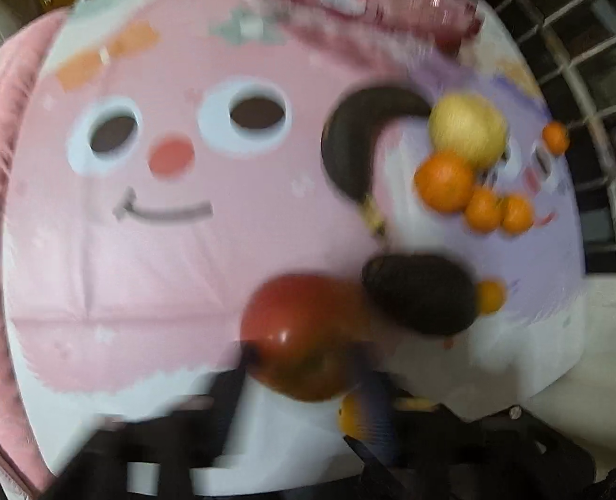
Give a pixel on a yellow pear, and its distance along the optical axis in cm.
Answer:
[466,129], 17.4 cm

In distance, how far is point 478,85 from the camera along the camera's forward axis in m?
0.260

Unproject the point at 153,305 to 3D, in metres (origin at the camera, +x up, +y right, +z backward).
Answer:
(-0.034, -0.099, -0.165)

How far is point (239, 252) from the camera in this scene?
7.14 inches

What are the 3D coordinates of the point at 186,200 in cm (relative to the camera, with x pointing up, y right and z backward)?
(3.4, -7.9, -17.8)

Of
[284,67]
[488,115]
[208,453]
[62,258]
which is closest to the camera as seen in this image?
[208,453]

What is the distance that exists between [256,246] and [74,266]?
13.4cm

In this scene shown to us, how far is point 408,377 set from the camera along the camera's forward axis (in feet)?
0.647

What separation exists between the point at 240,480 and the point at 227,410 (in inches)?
5.63

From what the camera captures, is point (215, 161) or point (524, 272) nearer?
point (215, 161)

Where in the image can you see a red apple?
[301,334]

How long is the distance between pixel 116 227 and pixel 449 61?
36.5cm

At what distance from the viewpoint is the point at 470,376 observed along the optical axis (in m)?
0.212

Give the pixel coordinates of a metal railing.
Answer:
[608,99]

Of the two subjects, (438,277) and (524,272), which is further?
(524,272)

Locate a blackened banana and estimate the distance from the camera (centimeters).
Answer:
(358,141), 18.6 centimeters

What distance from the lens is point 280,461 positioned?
0.169 meters

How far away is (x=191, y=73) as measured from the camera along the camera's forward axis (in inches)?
7.42

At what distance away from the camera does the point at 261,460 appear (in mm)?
166

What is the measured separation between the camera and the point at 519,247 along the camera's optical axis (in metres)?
0.240

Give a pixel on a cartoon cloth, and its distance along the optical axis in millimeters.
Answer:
(136, 264), 166 millimeters

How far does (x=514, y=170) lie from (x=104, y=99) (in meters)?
0.399
